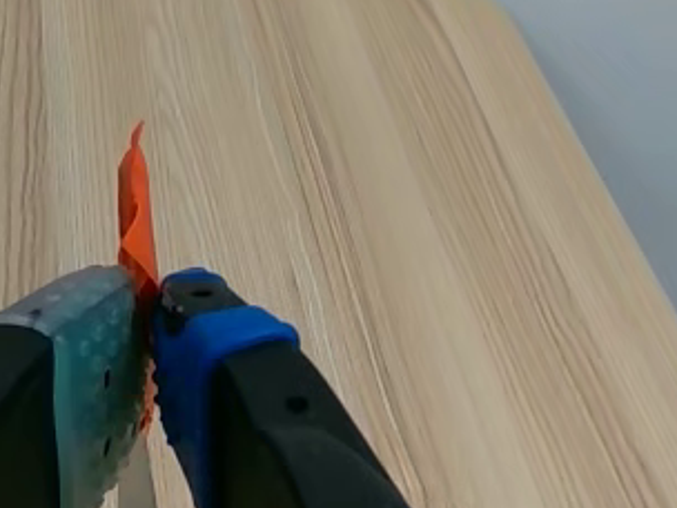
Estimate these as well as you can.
Straight-line distance, the surface at column 482, row 3 to the surface at column 515, row 319: 33.5 cm.
The distance from the camera to the surface at column 515, row 319 is 55.5 cm.
A string stretched from the surface at column 484, row 174 to the surface at column 226, row 241 would measure 20.4 cm.
From the viewpoint of this photo, the surface at column 299, row 297 is 51.9 cm away.
